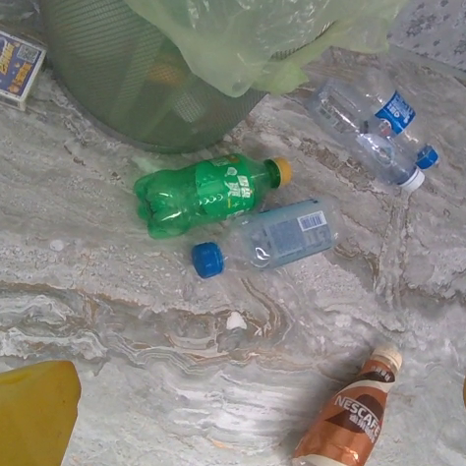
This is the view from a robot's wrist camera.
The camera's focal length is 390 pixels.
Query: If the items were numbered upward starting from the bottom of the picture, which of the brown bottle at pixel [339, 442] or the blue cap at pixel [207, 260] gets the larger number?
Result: the blue cap
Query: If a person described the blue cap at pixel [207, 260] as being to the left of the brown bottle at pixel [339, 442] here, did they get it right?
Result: yes
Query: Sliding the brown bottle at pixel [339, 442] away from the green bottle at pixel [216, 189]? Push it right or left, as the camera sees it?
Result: right
